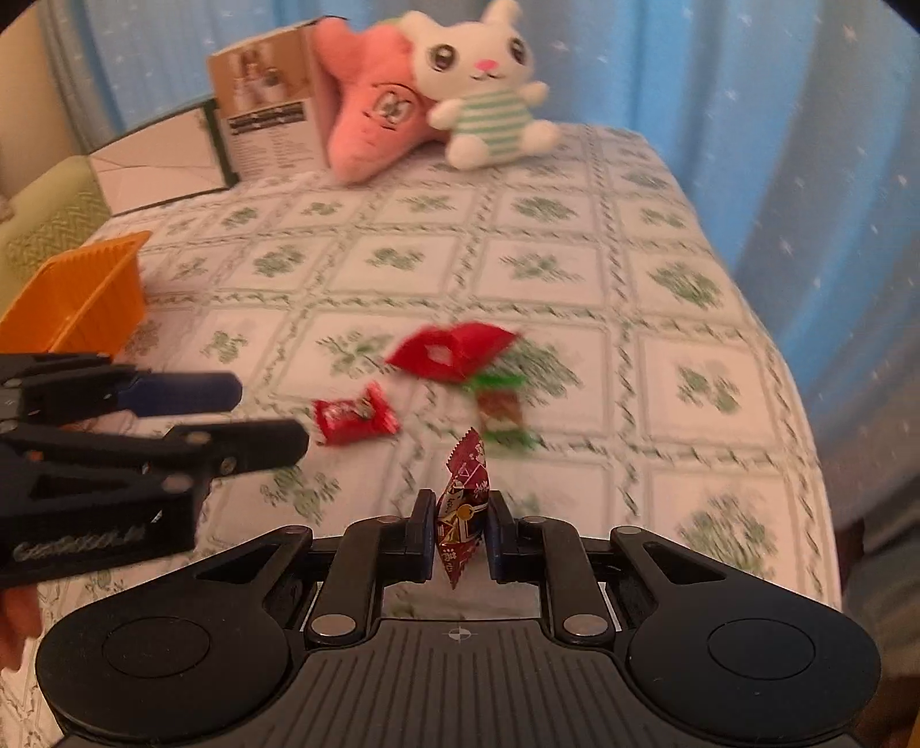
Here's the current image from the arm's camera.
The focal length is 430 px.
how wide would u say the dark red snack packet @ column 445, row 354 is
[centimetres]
2.7cm
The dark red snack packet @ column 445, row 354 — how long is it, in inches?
2.4in
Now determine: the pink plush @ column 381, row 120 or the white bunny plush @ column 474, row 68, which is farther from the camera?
The pink plush
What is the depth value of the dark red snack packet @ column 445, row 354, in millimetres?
211mm
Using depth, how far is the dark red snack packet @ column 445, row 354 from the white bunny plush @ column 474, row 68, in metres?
0.294m
